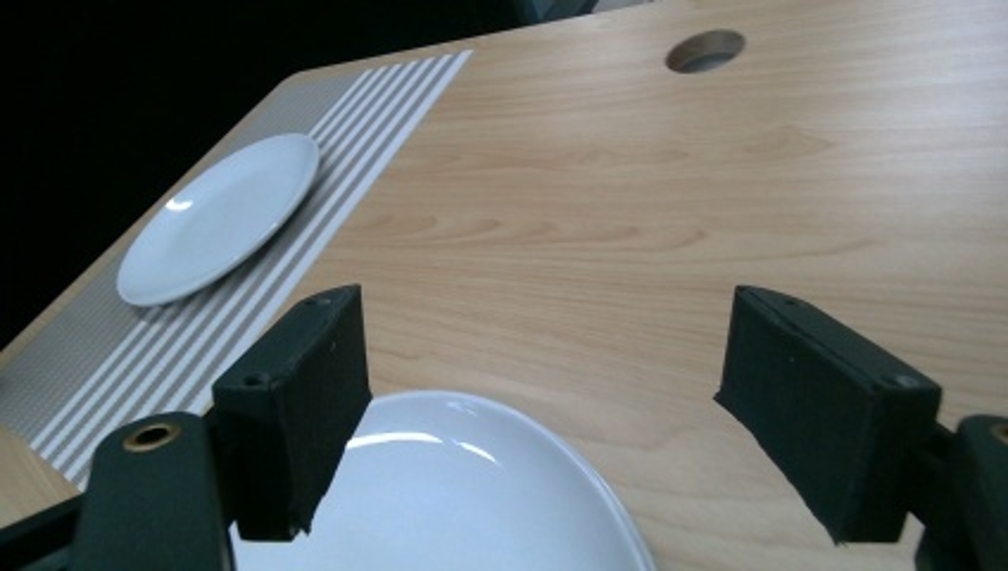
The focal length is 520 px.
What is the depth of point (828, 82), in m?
0.273
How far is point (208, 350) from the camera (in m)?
0.344
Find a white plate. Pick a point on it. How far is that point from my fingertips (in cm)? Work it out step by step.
Where the fingertips would meet: at (543, 315), depth ≈ 11.2 cm
White plate: at (224, 212), depth ≈ 47.4 cm
Forward = object depth - fingertip depth = 47.4 - 11.2 = 36.2 cm
Right of the fingertips ≈ -26.5 cm
Down from the fingertips ≈ -7.3 cm
Distance = √(forward² + right² + down²) = √(36.2² + (-26.5)² + (-7.3)²) = 45.5 cm
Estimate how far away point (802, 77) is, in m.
0.284
